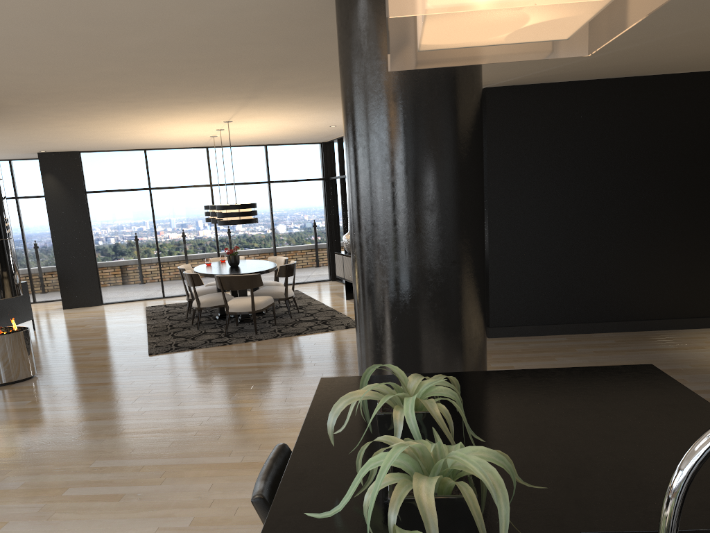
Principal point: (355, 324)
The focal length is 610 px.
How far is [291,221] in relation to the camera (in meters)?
12.1

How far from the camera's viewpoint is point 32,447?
4610 millimetres

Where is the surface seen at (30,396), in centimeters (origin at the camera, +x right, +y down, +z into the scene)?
(-314, 69, 591)

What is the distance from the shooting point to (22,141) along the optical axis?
872 cm

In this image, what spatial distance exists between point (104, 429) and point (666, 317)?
5936 mm

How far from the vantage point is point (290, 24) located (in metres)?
3.69

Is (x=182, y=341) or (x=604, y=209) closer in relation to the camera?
(x=604, y=209)

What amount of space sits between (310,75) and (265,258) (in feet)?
22.9

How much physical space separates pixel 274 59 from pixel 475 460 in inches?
167

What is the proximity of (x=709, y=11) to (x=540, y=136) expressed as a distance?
259 cm

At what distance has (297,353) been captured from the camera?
6901 millimetres

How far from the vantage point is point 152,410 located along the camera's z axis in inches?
208

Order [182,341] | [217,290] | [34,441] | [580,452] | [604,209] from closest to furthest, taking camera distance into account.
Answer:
[580,452] → [34,441] → [604,209] → [182,341] → [217,290]

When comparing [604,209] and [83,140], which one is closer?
[604,209]

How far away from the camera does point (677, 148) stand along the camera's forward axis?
650 centimetres

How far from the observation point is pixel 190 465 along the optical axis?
4.13 meters

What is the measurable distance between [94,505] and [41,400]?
2.56m

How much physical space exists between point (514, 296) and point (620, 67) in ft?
8.23

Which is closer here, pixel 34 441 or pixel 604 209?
pixel 34 441

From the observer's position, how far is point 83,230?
10.9 m

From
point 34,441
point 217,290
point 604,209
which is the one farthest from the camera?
point 217,290

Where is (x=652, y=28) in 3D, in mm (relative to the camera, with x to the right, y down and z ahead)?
(2127, -2115, 4371)

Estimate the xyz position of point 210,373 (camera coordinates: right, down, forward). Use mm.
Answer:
(-1496, 494, 6334)
